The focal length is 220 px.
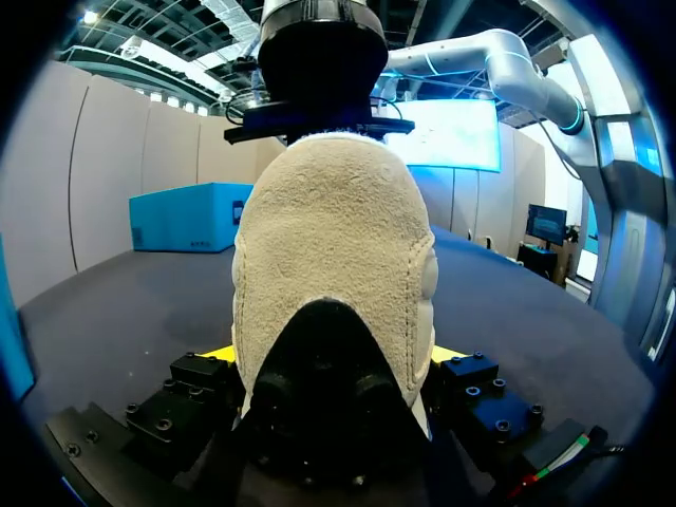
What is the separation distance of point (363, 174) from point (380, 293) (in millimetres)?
42

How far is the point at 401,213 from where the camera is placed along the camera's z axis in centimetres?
7.8

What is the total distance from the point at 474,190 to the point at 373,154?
2334 mm

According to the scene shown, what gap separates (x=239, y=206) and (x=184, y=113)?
217.7 cm

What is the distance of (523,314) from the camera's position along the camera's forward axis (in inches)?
7.30

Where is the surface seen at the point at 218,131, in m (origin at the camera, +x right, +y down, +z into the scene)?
(-1.370, -1.479, 2.027)

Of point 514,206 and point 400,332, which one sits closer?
point 400,332

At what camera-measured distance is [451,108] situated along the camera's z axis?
1.412 metres

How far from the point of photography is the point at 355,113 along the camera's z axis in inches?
5.05

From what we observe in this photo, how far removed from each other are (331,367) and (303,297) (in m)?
0.024

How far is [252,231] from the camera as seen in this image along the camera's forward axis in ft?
0.259

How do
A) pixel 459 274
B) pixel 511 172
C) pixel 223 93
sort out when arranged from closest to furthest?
pixel 459 274 < pixel 511 172 < pixel 223 93

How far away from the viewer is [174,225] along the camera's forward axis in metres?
0.387

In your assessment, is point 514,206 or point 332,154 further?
point 514,206

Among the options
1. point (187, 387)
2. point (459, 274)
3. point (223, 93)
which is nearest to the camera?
point (187, 387)

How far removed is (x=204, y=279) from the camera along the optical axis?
274mm

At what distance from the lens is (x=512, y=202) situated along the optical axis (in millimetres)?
1816

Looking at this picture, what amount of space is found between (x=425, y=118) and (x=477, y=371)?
2.118 m

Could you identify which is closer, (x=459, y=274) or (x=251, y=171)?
(x=459, y=274)

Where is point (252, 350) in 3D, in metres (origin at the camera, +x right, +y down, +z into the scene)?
(-0.030, 0.033, 0.073)

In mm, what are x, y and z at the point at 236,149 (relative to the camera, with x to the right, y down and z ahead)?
(-1203, -1315, 2269)

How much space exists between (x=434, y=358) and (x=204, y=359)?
0.351ft

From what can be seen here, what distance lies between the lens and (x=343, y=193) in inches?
2.98
